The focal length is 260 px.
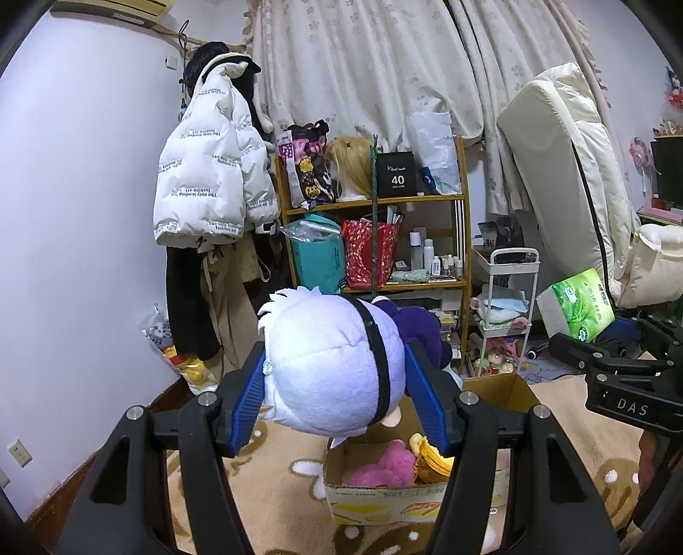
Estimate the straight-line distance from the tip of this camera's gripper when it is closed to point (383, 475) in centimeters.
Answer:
20.9

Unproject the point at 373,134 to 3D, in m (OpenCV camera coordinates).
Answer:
(0.149, -0.603, 0.980)

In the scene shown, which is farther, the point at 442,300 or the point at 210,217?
the point at 442,300

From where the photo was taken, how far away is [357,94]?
3.142ft

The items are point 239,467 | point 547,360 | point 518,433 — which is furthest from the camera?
point 547,360

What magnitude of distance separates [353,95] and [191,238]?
2.924ft

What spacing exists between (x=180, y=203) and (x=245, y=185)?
0.245 meters

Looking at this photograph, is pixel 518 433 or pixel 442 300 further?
pixel 442 300

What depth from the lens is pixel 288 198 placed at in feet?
3.104

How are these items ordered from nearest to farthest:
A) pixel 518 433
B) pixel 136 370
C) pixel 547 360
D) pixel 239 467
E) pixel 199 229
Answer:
pixel 518 433, pixel 239 467, pixel 199 229, pixel 136 370, pixel 547 360

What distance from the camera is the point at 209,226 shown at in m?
0.643

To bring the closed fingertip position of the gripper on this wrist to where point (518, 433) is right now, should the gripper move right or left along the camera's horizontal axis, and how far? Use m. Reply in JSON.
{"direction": "right", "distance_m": 0.055}

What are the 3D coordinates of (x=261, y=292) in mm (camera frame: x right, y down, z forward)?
(-324, 58, 1095)

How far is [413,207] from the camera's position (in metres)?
1.134

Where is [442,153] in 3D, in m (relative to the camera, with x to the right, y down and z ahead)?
(0.372, -0.444, 0.808)

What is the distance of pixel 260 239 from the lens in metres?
1.085

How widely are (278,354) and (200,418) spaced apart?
4.1cm

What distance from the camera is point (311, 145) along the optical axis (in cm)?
85.5

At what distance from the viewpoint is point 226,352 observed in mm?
998

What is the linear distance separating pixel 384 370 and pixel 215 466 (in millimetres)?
66

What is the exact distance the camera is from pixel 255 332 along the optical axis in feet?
3.296

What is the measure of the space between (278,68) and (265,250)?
2.983 feet

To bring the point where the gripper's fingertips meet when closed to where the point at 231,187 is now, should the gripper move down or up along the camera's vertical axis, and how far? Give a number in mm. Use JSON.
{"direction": "up", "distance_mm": 298}

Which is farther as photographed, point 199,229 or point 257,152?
point 257,152

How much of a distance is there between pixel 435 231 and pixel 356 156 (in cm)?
48.3

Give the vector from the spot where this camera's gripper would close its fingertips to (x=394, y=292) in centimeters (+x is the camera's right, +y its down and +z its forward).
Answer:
(21.8, 1.8, 86.9)

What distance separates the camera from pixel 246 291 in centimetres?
102.2
